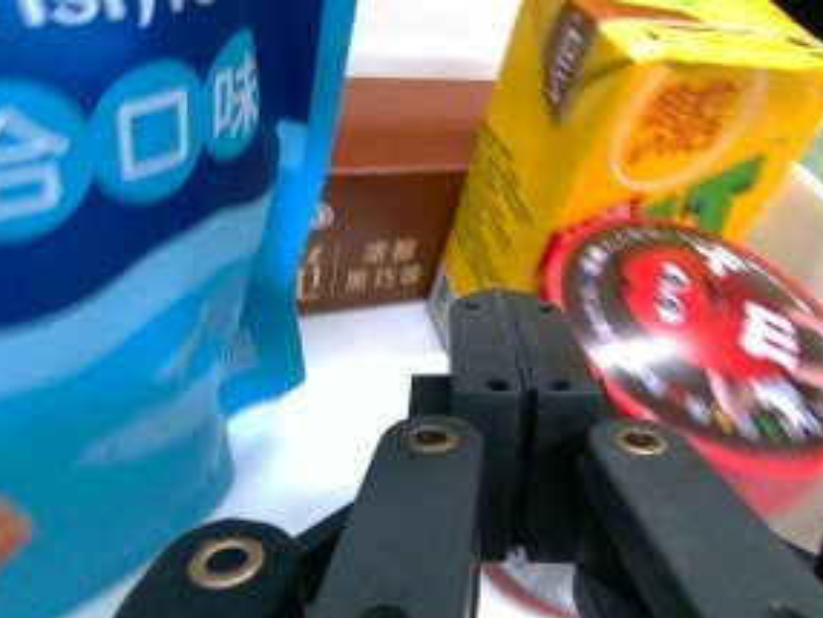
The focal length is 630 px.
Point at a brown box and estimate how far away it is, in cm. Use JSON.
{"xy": [378, 217], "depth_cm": 17.0}
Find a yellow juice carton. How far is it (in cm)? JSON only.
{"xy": [631, 136], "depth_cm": 12.4}
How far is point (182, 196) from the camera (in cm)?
8.2
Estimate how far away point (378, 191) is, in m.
0.163
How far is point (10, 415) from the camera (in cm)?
8.1
